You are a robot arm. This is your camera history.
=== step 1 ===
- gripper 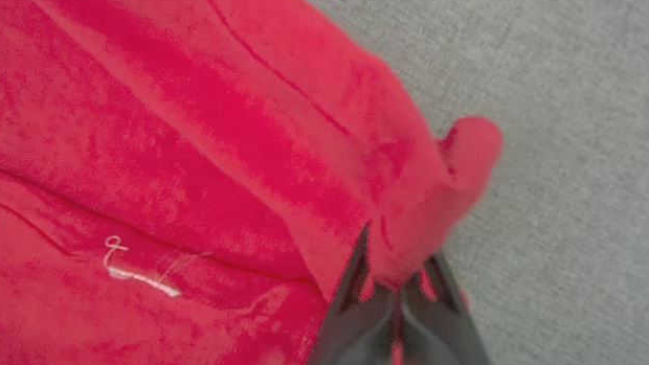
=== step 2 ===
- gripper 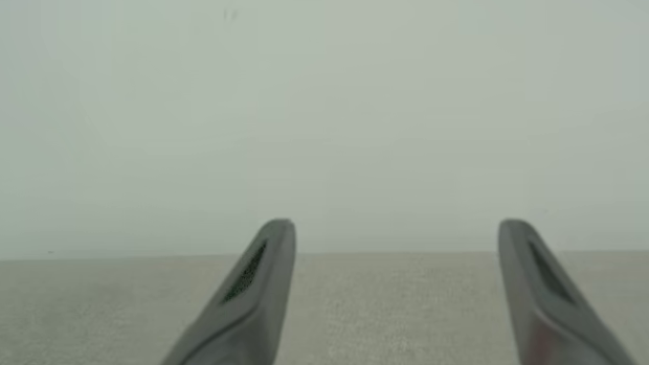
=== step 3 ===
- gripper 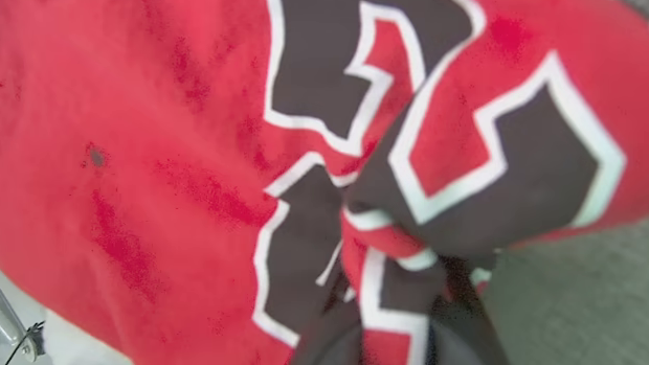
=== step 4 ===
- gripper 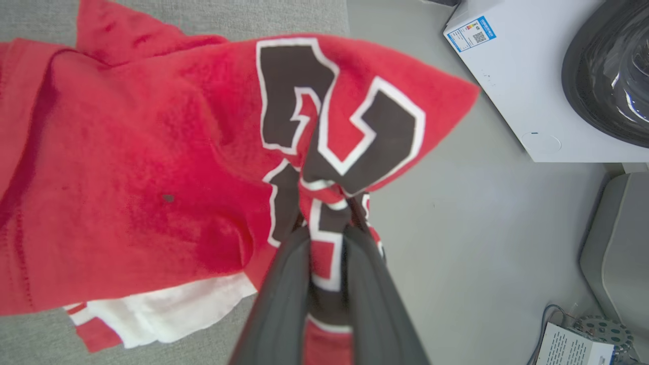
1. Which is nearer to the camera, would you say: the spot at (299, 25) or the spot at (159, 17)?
spot at (159, 17)
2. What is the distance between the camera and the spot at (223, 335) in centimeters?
17.6
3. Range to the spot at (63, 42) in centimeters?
12.6
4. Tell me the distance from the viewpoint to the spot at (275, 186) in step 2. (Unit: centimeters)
71.0
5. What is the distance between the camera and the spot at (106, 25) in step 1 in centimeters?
18.9
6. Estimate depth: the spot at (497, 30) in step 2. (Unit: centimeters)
57.3
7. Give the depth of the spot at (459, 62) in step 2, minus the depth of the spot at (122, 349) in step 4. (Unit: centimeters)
44.8
